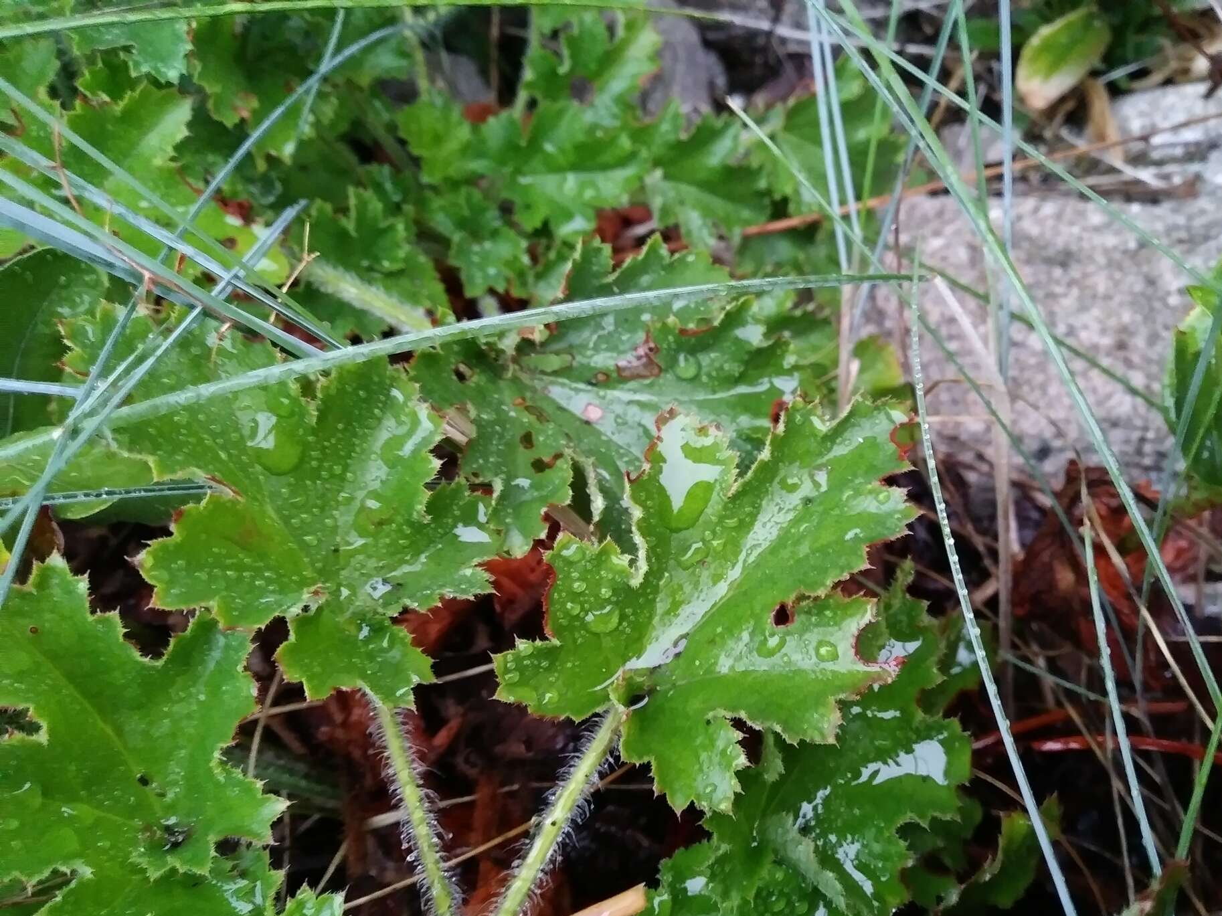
### distance from camera to the green lobed leaf at (x=307, y=508)? Answer in a sentence.
The depth of the green lobed leaf at (x=307, y=508) is 16.0 centimeters.

### Determine the distance from the hairy leaf stem at (x=553, y=828) to the blade of grass at (x=984, y=660). Answer in a sentence.
A straight line from the hairy leaf stem at (x=553, y=828) to the blade of grass at (x=984, y=660) would be 5.7 centimeters long.

### I want to know how far the hairy leaf stem at (x=553, y=828) is from the camera. Answer in a sentence.
The camera is separated from the hairy leaf stem at (x=553, y=828) by 15.4 centimeters.

